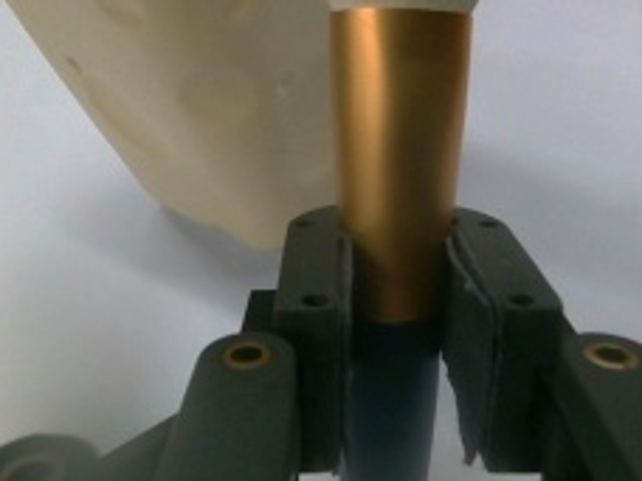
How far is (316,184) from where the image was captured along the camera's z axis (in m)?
0.186

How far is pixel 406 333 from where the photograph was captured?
0.274 feet

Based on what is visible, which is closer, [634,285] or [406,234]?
[406,234]

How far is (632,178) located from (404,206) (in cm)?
15.2

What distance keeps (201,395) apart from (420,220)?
0.034m

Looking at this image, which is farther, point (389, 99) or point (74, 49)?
point (74, 49)

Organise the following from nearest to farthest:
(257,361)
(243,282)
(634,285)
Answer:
(257,361)
(634,285)
(243,282)

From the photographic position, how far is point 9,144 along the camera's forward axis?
279mm

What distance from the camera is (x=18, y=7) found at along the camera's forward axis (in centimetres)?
15.6

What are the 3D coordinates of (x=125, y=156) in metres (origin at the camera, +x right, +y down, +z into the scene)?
(-0.064, -0.028, 0.201)

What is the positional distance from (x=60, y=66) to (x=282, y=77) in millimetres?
66

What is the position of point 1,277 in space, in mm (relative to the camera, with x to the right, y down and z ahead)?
(-121, 14, 234)

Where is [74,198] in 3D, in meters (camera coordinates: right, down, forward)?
(-0.100, -0.017, 0.250)

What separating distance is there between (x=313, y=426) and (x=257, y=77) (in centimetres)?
9.9

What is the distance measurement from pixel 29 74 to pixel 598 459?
1.053ft

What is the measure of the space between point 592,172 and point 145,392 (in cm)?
16.2

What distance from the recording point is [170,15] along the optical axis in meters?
0.127

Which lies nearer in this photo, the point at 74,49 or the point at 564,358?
the point at 564,358

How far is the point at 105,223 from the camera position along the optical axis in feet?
0.781

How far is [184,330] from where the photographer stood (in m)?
0.203

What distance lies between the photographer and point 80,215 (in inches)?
9.59

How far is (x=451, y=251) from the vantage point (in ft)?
0.271

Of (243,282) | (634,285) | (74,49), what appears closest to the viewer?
(74,49)
